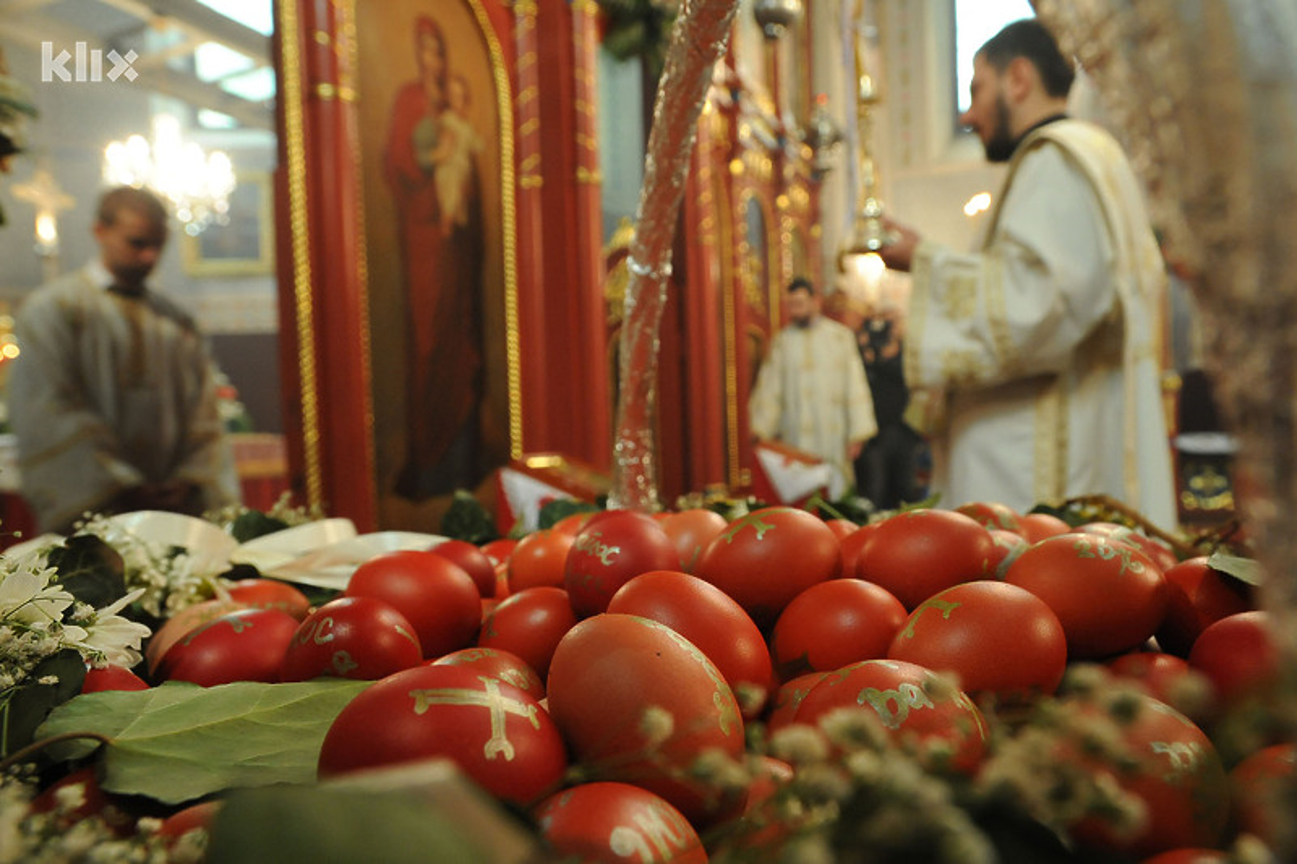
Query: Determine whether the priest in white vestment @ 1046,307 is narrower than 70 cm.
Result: Yes
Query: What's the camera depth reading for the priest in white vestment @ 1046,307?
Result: 254 cm
